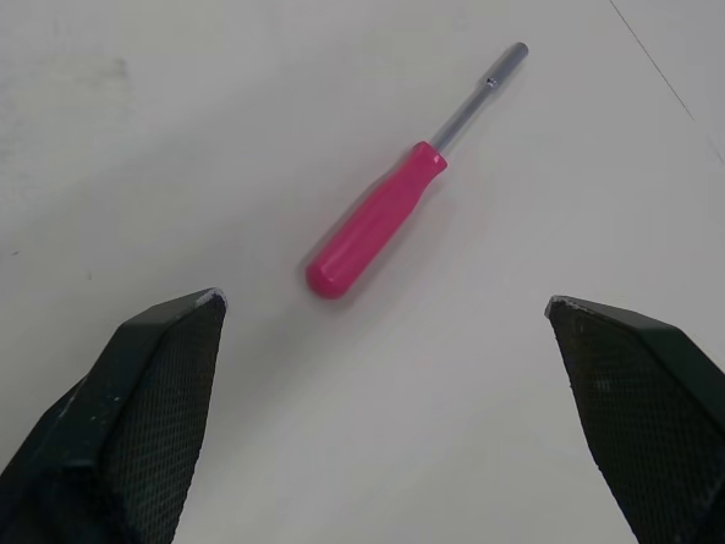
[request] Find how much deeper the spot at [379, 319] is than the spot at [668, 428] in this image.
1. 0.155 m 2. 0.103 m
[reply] 1
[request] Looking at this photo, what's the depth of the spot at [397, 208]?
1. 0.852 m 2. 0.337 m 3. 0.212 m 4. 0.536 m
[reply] 3
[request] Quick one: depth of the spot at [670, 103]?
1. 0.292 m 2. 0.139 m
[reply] 1
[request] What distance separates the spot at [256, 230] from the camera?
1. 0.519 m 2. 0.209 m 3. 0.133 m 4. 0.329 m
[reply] 2
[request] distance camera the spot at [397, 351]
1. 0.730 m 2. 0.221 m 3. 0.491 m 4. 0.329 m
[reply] 2
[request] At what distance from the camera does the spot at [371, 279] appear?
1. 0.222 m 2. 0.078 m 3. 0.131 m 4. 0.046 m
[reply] 1
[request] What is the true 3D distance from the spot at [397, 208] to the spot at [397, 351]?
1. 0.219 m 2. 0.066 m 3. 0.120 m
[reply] 2
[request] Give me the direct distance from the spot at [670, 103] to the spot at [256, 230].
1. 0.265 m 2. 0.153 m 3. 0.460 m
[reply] 1
